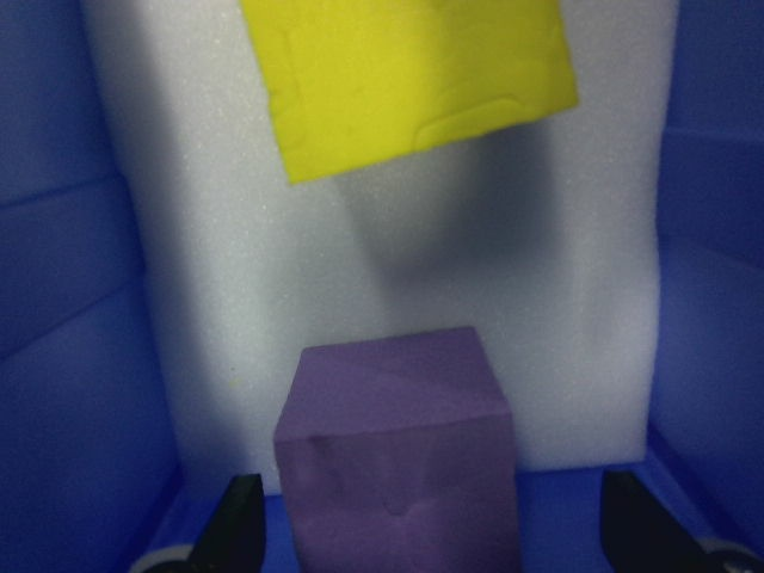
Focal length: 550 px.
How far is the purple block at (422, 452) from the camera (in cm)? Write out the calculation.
Physical size ≈ 5.9 cm
Edge pixels: (276, 459), (516, 448)
Size in pixels = sqrt((516 - 276)^2 + (459 - 448)^2) = 240 px
Distance from the camera = focal length * physical size / size in pixels = 550 * 5.9 / 240 = 13.5 cm
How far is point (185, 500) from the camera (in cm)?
20.4
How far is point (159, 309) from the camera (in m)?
0.186
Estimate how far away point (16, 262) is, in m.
0.127
